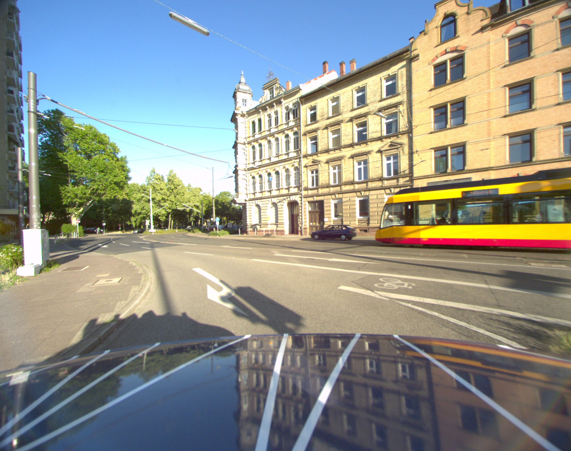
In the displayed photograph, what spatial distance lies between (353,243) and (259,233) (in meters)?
15.4

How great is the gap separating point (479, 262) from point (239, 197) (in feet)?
85.7

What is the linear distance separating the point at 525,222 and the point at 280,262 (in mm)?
10266

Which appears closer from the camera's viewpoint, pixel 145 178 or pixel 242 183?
pixel 242 183

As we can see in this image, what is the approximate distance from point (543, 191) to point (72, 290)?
644 inches

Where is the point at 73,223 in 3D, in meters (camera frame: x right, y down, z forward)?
(-47.10, -0.36, 47.52)

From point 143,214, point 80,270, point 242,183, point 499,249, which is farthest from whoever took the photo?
point 143,214

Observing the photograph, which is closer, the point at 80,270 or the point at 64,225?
the point at 80,270

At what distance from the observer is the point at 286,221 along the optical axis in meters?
26.4

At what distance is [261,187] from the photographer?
28.8 meters

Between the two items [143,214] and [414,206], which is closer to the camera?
[414,206]

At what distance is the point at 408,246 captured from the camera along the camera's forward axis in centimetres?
1304

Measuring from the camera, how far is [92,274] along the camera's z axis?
740 cm

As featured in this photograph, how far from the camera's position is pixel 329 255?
1015 cm

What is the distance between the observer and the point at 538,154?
13827mm

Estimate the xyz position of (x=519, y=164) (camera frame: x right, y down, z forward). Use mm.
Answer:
(15934, -4158, 14483)

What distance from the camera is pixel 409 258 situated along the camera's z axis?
8.98 metres

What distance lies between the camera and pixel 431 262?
790 cm

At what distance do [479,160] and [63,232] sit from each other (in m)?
59.3

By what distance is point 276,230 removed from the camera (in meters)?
26.7

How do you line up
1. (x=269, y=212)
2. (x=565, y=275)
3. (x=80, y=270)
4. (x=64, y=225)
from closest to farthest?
(x=565, y=275) < (x=80, y=270) < (x=269, y=212) < (x=64, y=225)

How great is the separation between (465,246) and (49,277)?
1627 centimetres

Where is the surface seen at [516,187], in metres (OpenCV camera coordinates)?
(9.73, -1.59, 8.96)
